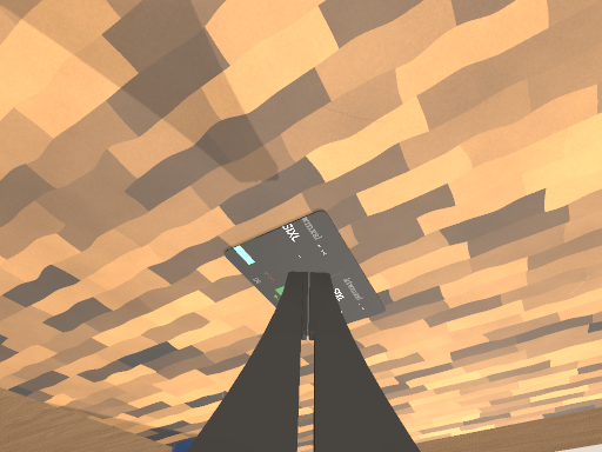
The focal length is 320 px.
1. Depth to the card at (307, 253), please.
15.3 cm
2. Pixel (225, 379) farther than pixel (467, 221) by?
9.4 cm
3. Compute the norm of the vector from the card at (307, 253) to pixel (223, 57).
9.0 cm
